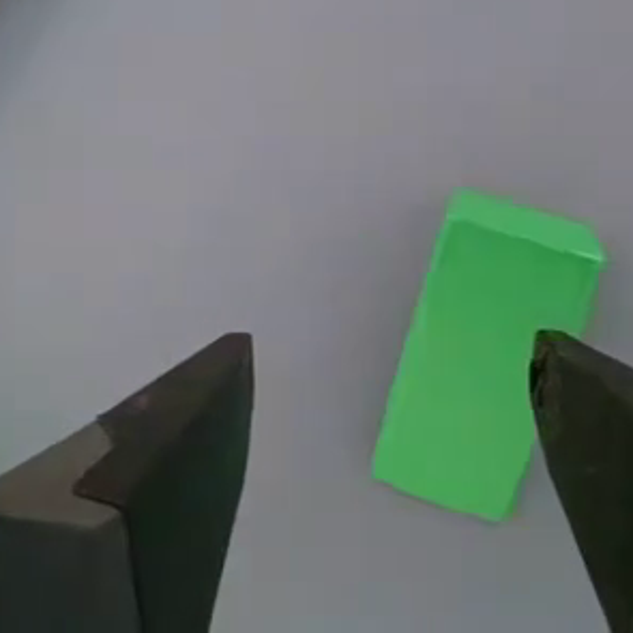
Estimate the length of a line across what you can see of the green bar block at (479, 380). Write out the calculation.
Actual size: about 6.1 cm
Edge pixels: (440, 504), (535, 208)
Apparent size = sqrt((535 - 440)^2 + (504 - 208)^2) = 311 px
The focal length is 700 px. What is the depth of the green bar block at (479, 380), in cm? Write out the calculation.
Distance from the camera = focal length * actual size / apparent size = 700 * 6.1 / 311 = 13.7 cm
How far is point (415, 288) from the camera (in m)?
0.143
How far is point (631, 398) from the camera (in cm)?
8.0
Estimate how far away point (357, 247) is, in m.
0.146
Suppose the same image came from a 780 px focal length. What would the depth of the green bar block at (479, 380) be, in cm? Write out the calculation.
Distance from the camera = focal length * actual size / apparent size = 780 * 6.1 / 311 = 15.3 cm
